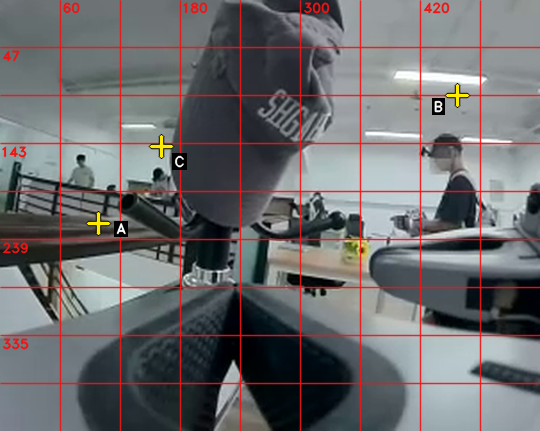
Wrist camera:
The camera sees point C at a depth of 532 cm.
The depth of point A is 59 cm.
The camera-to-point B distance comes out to 427 cm.
